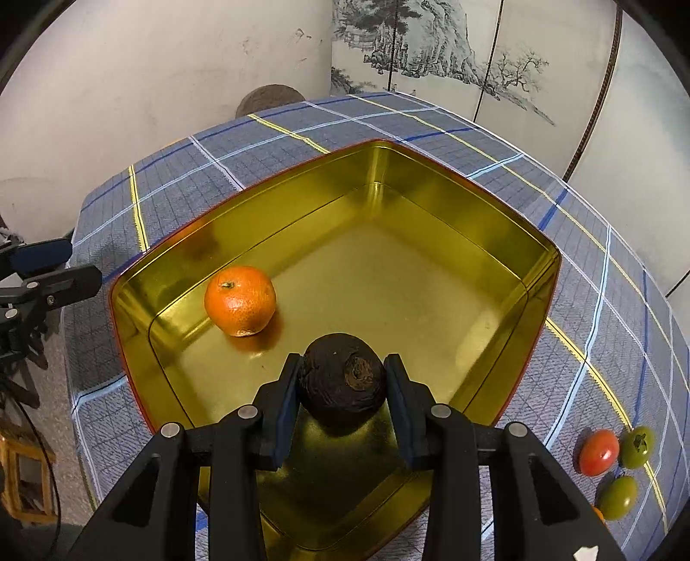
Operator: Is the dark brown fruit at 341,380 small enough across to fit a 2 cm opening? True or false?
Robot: False
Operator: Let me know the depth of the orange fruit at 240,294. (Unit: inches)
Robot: Roughly 5.0 in
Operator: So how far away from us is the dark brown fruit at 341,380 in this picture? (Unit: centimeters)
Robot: Roughly 9.8 cm
